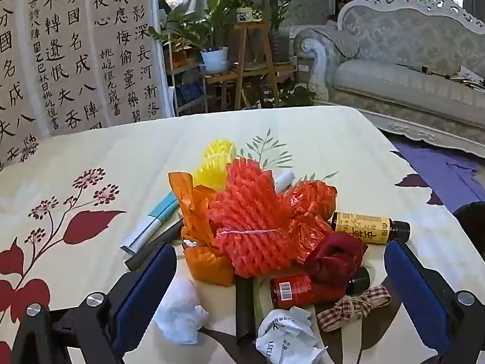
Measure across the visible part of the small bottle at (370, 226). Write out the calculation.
Real size ≈ 2.4 cm
Edge pixels: (368, 243), (372, 216)
Size in pixels = √((372 - 368)² + (243 - 216)²) = 27 px
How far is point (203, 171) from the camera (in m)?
0.236
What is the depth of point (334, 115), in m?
0.459
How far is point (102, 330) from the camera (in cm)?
4.7
